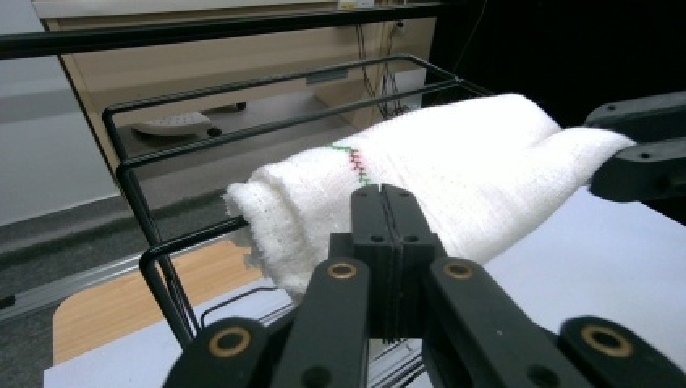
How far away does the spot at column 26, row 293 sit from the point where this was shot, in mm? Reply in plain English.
From where the picture was taken, the spot at column 26, row 293 is about 1085 mm away.

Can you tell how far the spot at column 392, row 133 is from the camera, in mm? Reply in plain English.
The camera is separated from the spot at column 392, row 133 by 120 mm.

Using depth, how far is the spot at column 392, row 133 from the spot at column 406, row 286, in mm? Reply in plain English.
The segment joining the spot at column 392, row 133 and the spot at column 406, row 286 has a length of 59 mm.

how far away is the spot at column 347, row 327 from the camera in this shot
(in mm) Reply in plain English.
Seen from the camera, the spot at column 347, row 327 lies at a depth of 55 mm.

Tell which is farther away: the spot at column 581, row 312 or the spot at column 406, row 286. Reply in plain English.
Of the spot at column 581, row 312 and the spot at column 406, row 286, the more distant from the viewpoint is the spot at column 581, row 312.

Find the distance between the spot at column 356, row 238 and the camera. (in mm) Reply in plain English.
Seen from the camera, the spot at column 356, row 238 lies at a depth of 79 mm.

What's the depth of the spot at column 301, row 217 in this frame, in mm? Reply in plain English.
The z-distance from the camera to the spot at column 301, row 217 is 97 mm.

